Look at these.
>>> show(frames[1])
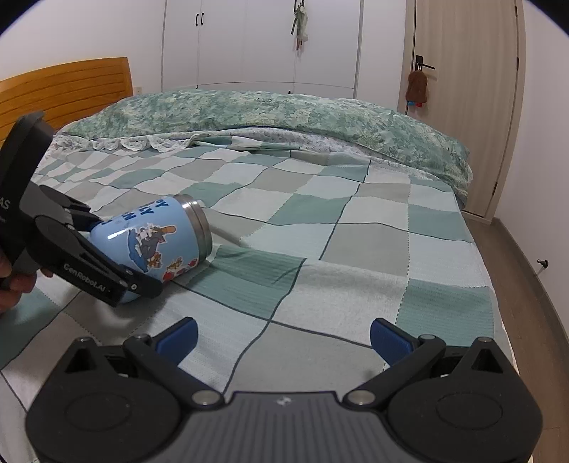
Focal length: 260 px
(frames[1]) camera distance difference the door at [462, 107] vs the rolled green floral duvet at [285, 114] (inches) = 23.8
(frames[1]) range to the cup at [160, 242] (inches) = 8.4
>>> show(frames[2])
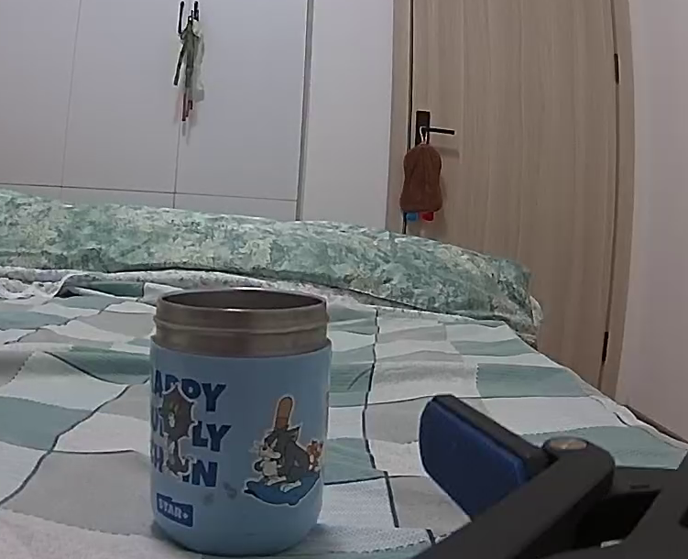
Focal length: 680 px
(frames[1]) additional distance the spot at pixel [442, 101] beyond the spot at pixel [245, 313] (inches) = 42.9
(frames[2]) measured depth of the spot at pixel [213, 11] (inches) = 90.0
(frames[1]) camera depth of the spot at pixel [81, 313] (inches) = 7.9
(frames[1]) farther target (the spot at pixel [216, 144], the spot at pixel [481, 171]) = spot at pixel [481, 171]
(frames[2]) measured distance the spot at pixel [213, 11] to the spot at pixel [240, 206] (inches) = 28.3
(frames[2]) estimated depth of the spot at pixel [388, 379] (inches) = 24.5
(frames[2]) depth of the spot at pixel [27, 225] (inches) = 48.7
